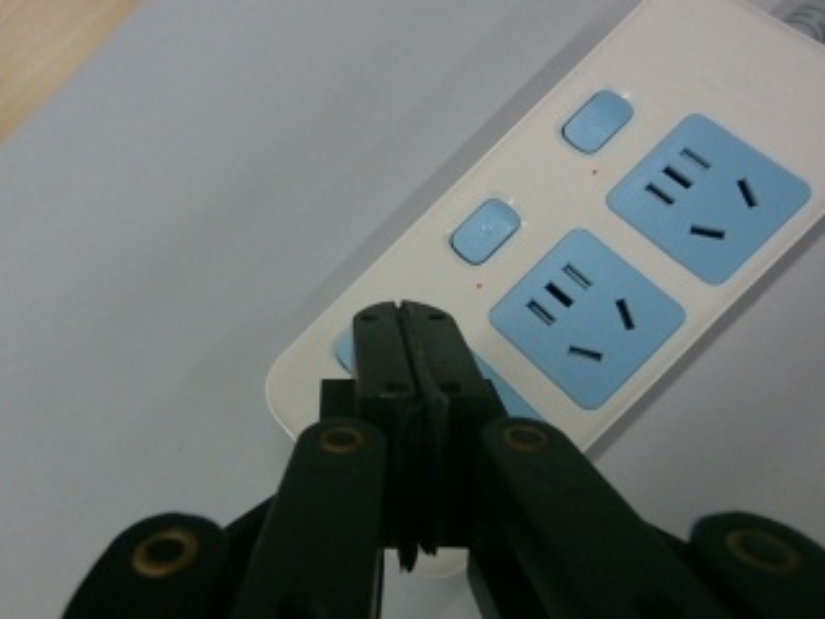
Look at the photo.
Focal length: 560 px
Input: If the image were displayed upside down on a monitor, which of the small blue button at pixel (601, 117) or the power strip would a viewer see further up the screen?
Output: the power strip
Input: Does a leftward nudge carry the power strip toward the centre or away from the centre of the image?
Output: toward the centre
